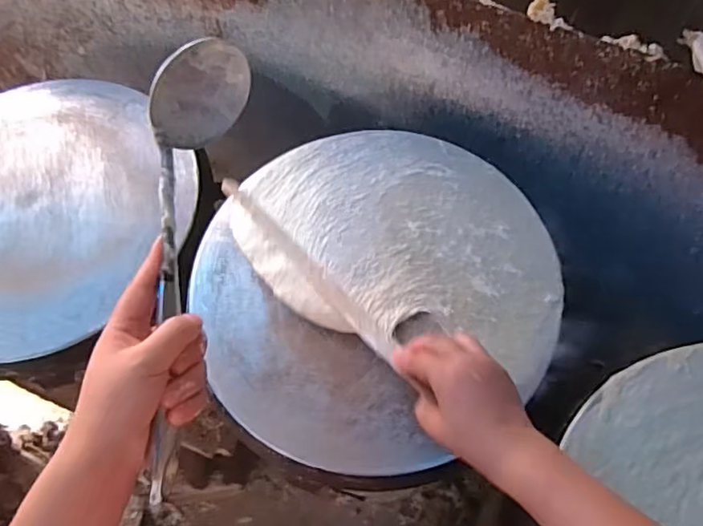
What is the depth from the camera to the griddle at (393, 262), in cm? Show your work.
Edges: (188, 301), (564, 301)
Real size across the line of sight ~ 38.2 cm
Size in pixels = 564 - 188 = 376 px
Focal length ~ 560 px
Distance = focal length * real size / size in pixels = 560 * 38.2 / 376 = 56.9 cm
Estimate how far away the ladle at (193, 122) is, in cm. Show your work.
Edges: (245, 54), (151, 503)
Real size across the line of sight ~ 33.7 cm
Size in pixels = sqrt((245 - 151)**2 + (503 - 54)**2) = 459 px
Distance = focal length * real size / size in pixels = 560 * 33.7 / 459 = 41.1 cm
